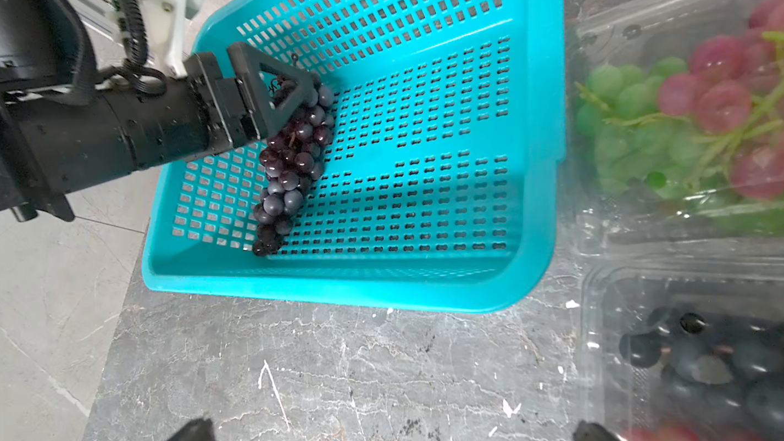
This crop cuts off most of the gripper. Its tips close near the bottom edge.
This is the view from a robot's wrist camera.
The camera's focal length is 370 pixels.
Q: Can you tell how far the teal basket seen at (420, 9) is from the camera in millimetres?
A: 312
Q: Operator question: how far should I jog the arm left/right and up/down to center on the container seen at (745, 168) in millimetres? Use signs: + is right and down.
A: (+142, -40)
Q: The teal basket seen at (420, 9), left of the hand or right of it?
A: right
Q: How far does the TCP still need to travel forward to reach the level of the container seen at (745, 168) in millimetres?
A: 85
